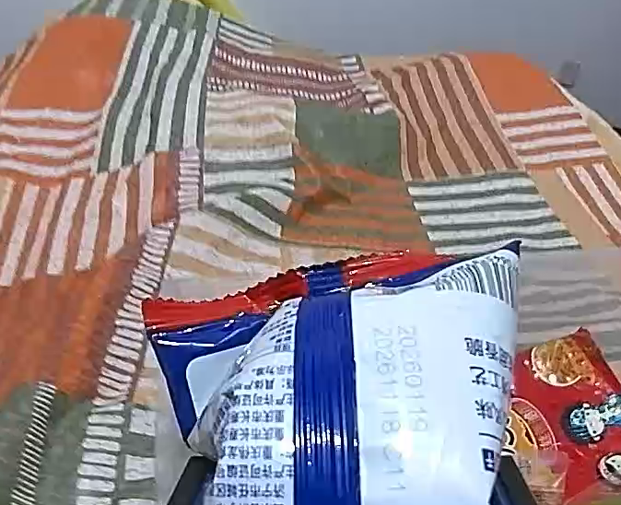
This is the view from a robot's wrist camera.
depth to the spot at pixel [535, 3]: 149 cm.
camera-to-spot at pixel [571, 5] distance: 150 cm.
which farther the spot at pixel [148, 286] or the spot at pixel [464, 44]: The spot at pixel [464, 44].
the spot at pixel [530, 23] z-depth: 154 cm.
